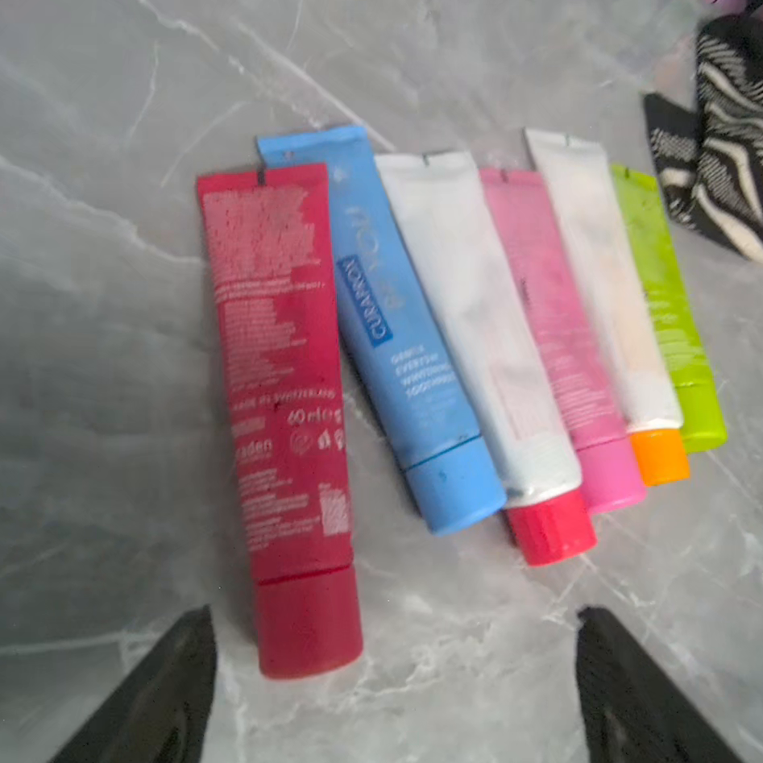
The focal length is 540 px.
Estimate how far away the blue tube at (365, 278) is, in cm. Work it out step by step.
Real size ≈ 14.6 cm
Edges: (308, 133), (463, 528)
Size in pixels = sqrt((463 - 308)^2 + (528 - 133)^2) = 424 px
Depth = focal length * real size / size in pixels = 540 * 14.6 / 424 = 18.6 cm
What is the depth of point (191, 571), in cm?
15.3
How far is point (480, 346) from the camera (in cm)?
20.0
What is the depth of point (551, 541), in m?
0.18
